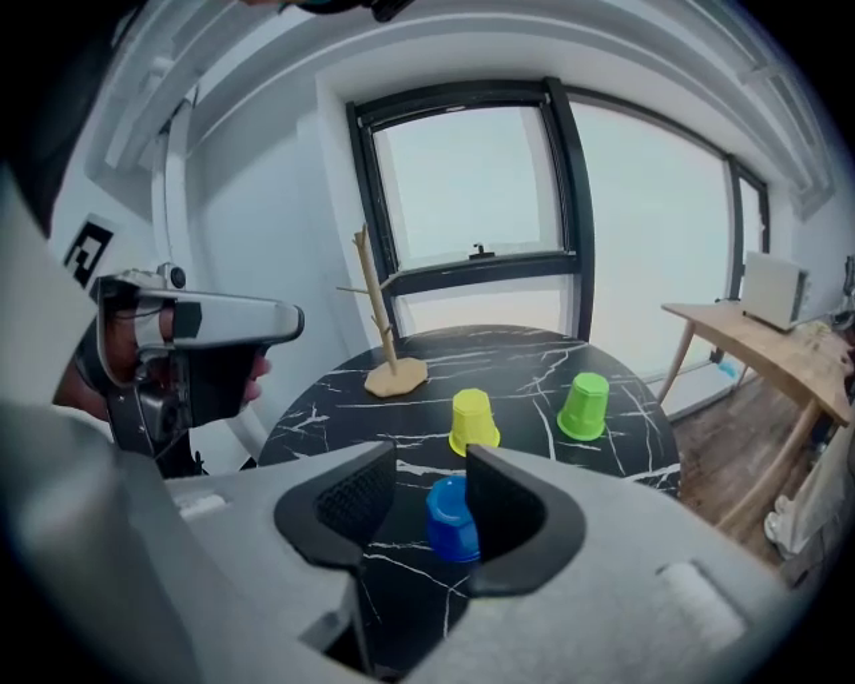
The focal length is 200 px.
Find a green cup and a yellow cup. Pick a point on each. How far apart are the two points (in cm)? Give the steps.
Green cup: pixel (581, 406), depth ≈ 22.3 cm
Yellow cup: pixel (472, 422), depth ≈ 24.0 cm
Gap across the image ≈ 14.9 cm
Depth gap = 24.0 - 22.3 = 1.7 cm
Straight-line distance = √(gap across the image² + depth gap²) = √(14.9² + 1.7²) = 15.0 cm
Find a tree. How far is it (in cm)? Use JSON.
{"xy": [385, 334], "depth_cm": 44.5}
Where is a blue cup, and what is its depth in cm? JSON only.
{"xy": [449, 519], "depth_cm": 12.5}
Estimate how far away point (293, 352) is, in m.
0.720
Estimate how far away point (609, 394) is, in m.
0.283
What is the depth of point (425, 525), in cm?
17.9
